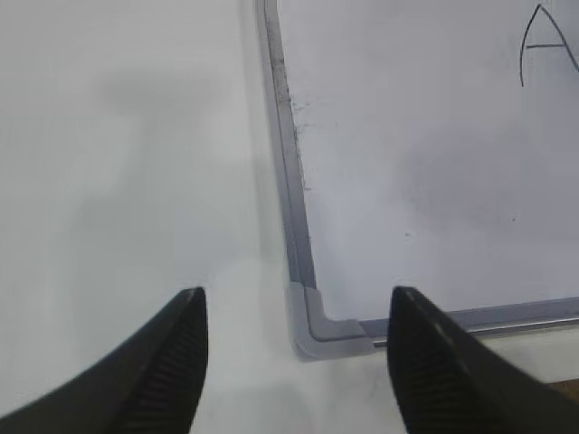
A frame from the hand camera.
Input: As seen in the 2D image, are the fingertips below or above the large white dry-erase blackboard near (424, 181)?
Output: Below
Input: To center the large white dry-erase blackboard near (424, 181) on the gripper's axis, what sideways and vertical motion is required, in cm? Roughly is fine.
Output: Right 9 cm, then down 3 cm
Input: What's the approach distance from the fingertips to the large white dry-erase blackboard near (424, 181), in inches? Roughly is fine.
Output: 8 in
